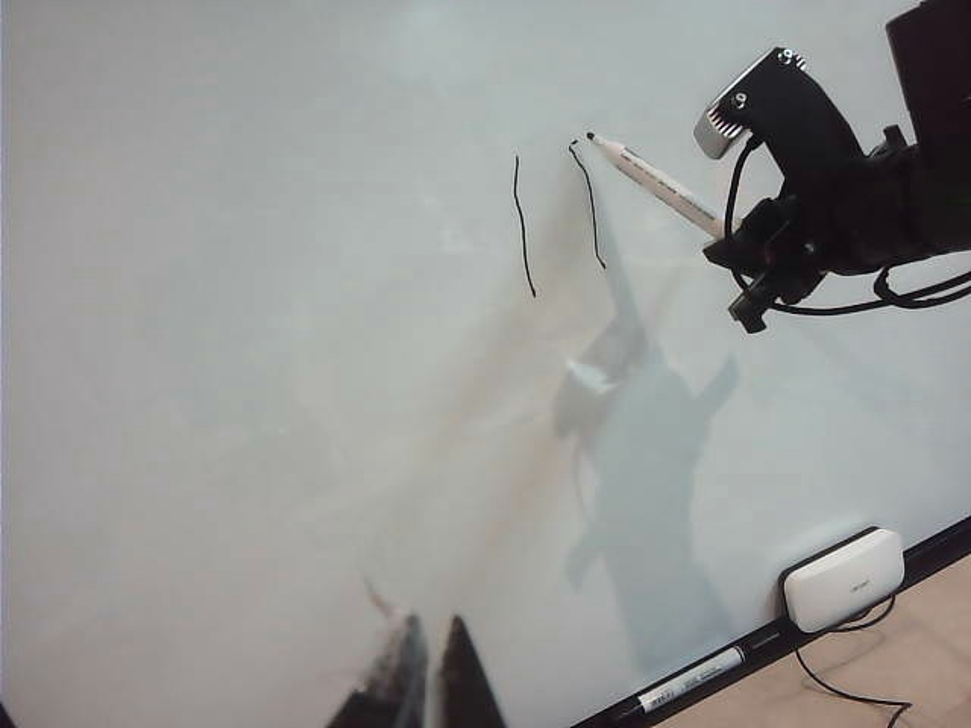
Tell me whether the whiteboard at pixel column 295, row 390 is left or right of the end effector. left
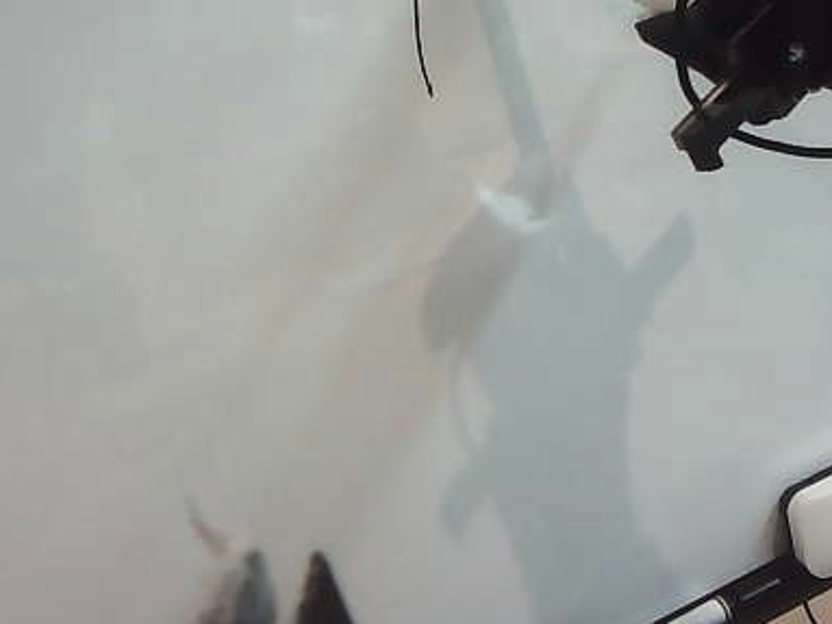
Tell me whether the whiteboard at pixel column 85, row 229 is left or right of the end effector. left
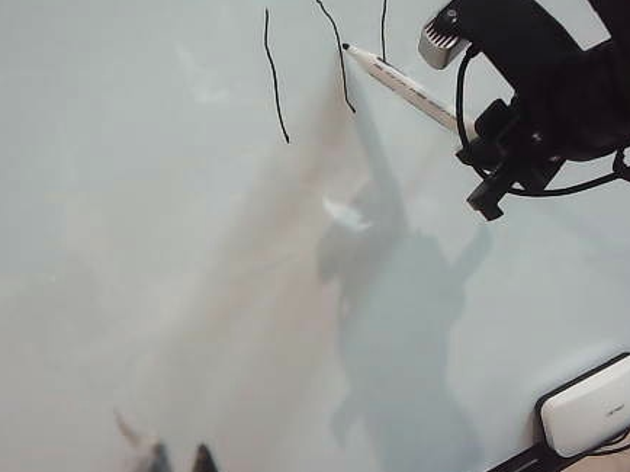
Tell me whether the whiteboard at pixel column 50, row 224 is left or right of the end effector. left
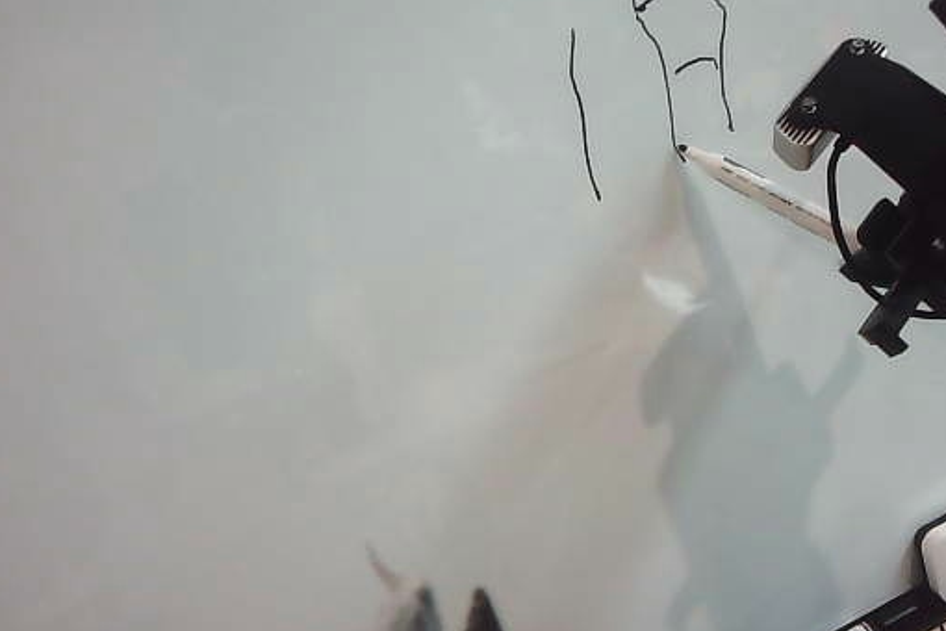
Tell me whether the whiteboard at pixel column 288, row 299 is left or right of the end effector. left
